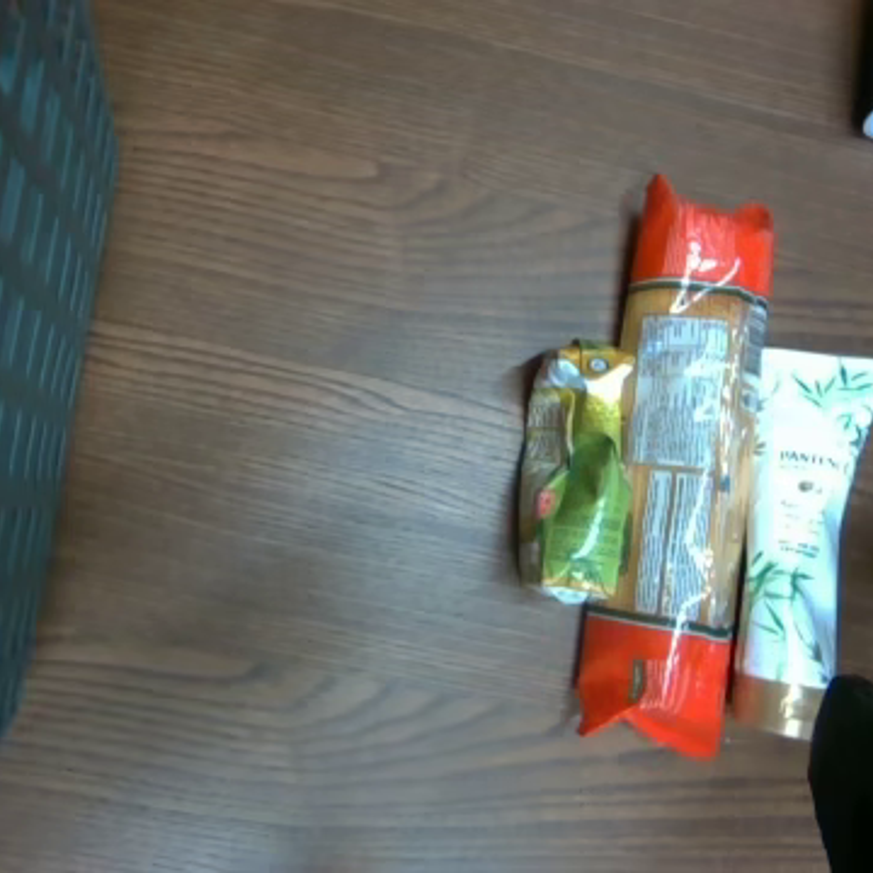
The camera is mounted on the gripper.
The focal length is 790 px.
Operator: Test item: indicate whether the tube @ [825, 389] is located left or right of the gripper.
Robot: Right
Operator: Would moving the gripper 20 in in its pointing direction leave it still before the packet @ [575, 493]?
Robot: Nope
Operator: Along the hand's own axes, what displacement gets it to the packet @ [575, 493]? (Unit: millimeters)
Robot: Right: 92 mm, down: 125 mm, forward: 269 mm
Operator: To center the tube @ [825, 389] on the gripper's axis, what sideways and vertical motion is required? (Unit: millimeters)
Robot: Right: 245 mm, down: 97 mm
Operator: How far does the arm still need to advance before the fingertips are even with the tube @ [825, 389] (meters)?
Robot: 0.338 m
